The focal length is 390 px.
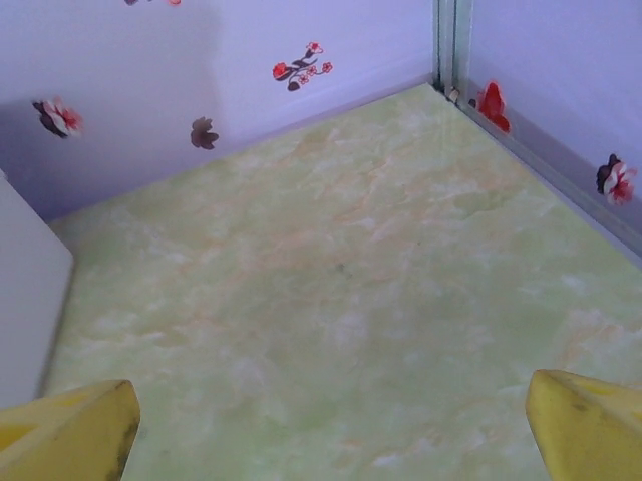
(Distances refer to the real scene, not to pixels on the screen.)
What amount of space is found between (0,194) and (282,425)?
0.278m

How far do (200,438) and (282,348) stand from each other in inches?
3.08

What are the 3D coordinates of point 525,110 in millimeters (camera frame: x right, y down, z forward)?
(216, -140, 415)

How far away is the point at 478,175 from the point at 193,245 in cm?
27.6

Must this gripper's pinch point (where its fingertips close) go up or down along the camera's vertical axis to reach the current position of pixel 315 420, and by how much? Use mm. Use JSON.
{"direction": "down", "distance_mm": 77}

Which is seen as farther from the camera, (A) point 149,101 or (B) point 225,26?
(A) point 149,101

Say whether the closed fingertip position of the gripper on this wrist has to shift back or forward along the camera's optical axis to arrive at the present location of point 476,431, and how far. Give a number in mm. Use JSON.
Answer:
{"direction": "forward", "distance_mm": 130}

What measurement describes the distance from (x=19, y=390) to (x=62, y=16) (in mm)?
319

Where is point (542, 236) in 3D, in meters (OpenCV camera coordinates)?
(0.168, -0.003, 0.299)

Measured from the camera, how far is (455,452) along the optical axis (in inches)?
8.60

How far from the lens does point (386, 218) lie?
0.345 metres

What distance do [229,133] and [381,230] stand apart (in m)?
0.246

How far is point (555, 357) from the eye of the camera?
0.788ft

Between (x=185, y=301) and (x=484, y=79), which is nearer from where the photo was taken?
(x=185, y=301)

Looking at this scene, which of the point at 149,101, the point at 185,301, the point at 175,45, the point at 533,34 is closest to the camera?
the point at 185,301

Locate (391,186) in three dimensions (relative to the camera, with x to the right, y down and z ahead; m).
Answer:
(0.064, -0.051, 0.371)

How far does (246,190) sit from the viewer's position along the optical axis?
0.412 meters

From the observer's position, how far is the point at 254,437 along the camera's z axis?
247mm

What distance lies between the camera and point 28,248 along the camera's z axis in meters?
0.323

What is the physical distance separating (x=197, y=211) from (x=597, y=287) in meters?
0.356

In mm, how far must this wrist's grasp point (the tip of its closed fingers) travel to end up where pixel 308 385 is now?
180

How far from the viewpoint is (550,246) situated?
29.2 cm

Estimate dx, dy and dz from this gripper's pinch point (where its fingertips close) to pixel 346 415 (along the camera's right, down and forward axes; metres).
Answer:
(0.012, 0.073, 0.151)

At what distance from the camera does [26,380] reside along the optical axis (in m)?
0.286

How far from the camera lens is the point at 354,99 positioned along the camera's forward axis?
0.495 metres

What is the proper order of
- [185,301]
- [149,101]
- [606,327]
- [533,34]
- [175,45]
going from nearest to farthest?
1. [606,327]
2. [185,301]
3. [533,34]
4. [175,45]
5. [149,101]
